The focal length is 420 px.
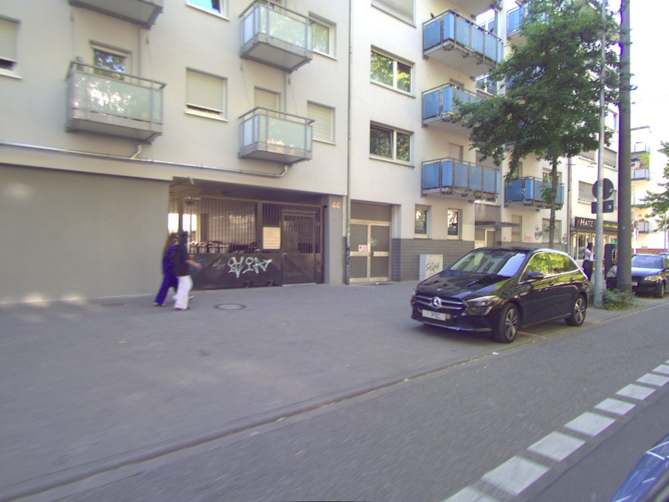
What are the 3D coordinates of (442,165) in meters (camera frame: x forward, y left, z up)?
(16.29, -4.21, 3.22)

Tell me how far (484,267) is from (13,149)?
33.4ft

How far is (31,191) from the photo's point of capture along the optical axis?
8.98m

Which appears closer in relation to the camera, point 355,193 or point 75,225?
point 75,225

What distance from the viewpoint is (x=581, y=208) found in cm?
2666

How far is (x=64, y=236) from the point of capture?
9.37 meters

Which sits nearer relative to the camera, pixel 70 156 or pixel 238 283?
pixel 70 156

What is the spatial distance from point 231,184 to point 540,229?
18.0 meters

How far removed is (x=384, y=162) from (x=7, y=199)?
451 inches

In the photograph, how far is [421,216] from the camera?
21.2 meters

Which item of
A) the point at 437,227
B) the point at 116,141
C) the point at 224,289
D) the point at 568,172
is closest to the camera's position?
the point at 116,141

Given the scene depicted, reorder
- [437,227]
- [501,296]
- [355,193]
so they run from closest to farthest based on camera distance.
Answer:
[501,296], [355,193], [437,227]

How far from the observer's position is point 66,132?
9.15 m

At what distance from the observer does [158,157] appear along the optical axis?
10383 millimetres

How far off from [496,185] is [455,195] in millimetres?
1789

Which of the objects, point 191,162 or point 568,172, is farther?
point 568,172

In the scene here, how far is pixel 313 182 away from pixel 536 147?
7.72m

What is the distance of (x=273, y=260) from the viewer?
13036mm

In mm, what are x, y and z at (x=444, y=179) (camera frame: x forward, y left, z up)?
(16116, -4258, 2657)

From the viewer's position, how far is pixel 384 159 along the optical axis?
15.7 m

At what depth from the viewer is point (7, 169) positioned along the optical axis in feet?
28.7

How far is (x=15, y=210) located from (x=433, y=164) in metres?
13.6

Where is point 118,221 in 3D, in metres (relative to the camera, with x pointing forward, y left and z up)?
(10.05, 5.29, 0.71)
